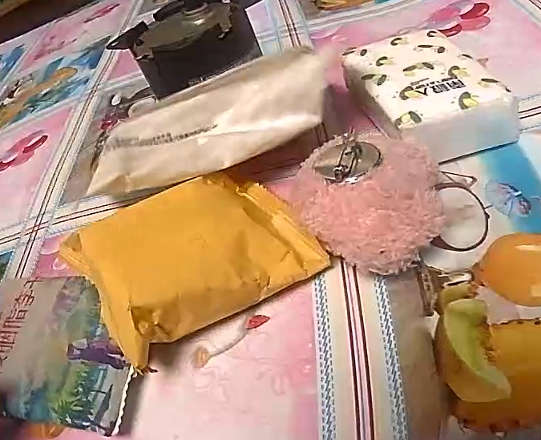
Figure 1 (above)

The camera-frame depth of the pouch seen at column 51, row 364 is 16.5 cm.
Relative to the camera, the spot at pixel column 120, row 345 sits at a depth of 14.5 cm.
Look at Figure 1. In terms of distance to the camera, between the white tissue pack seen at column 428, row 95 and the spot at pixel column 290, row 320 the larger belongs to the white tissue pack seen at column 428, row 95.
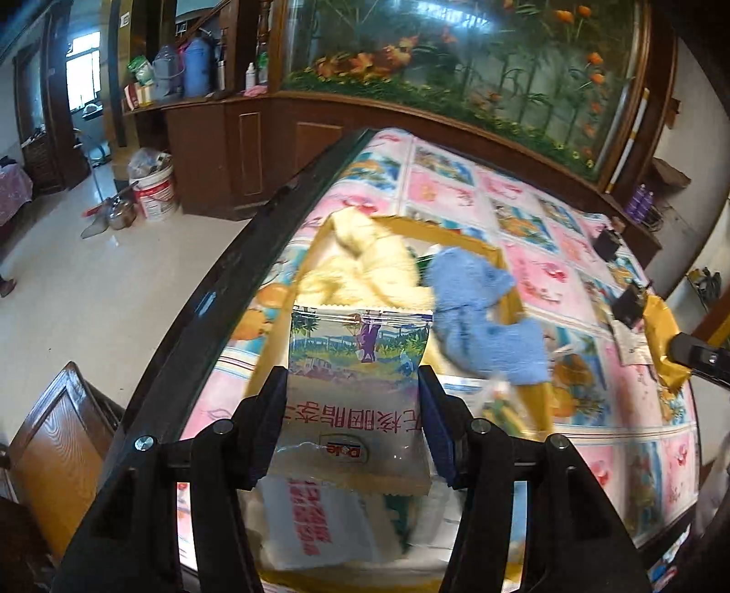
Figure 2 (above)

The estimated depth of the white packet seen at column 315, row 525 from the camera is 10.2 cm.
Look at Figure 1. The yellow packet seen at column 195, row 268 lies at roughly 15.6 cm from the camera.
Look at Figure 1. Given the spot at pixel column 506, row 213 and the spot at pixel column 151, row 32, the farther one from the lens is the spot at pixel column 151, row 32.
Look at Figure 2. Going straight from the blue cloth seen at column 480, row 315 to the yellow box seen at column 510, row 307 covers 5.6 cm.
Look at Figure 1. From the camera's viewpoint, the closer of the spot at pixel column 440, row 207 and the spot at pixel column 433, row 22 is the spot at pixel column 440, row 207.
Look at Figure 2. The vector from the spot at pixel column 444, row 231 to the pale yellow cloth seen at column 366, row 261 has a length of 11.1 cm.
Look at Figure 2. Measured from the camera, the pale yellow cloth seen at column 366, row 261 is 20.4 cm away.
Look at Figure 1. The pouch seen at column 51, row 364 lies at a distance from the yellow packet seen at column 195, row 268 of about 6.9 cm.
